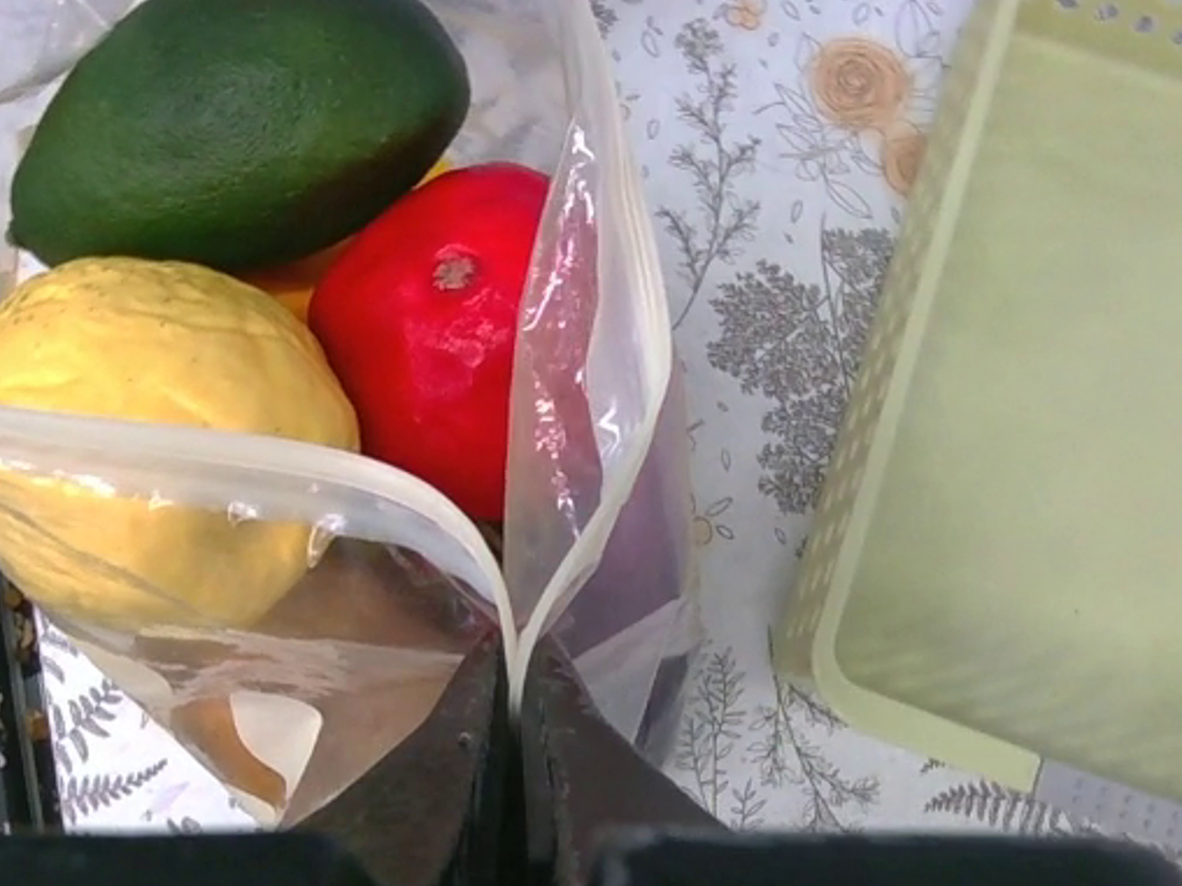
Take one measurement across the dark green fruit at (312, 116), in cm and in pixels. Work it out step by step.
Physical span ≈ 8.0 cm
Opposite edges: (50, 106), (461, 122)
Span in the image = √((461 - 50)² + (122 - 106)²) = 411 px
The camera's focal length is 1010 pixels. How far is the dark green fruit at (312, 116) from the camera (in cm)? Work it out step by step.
Depth = focal length · physical span / span in the image = 1010 · 8.0 / 411 = 19.7 cm
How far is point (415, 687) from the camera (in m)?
0.17
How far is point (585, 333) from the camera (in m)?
0.15
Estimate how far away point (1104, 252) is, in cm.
37.0
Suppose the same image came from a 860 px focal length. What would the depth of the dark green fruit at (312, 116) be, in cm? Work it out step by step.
Depth = focal length · physical span / span in the image = 860 · 8.0 / 411 = 16.7 cm
